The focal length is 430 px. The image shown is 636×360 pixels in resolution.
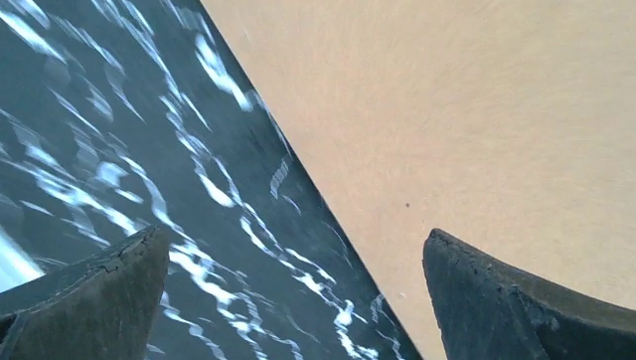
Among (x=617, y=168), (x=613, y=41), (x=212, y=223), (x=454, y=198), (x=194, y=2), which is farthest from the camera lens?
(x=212, y=223)

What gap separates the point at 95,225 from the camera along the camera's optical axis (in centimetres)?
31.5

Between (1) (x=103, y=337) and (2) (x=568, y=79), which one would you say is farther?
(2) (x=568, y=79)

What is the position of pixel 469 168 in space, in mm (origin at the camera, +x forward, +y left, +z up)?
(229, -80, 6)

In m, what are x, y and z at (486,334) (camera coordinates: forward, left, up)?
(0.102, -0.040, -0.036)

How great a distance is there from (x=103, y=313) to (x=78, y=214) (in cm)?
24.9

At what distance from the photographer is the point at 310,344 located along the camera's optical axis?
343 millimetres

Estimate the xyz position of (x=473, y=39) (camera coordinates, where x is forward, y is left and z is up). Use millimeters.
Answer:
(195, -69, 63)

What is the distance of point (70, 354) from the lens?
85mm

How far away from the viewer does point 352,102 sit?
244 mm

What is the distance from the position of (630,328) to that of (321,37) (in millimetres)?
198

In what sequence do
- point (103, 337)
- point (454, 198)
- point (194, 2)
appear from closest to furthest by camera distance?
point (103, 337), point (454, 198), point (194, 2)

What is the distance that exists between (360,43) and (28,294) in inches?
7.27

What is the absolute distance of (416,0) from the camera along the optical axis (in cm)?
19.8

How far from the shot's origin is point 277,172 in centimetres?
31.5

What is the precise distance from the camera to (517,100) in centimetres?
20.0

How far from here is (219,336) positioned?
13.28 inches

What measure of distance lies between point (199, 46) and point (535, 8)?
0.684 ft

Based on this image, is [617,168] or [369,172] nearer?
[617,168]

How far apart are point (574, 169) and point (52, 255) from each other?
0.348 meters

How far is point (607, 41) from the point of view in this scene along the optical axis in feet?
0.577

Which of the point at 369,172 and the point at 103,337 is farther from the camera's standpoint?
the point at 369,172

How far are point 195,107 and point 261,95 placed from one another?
0.189 ft
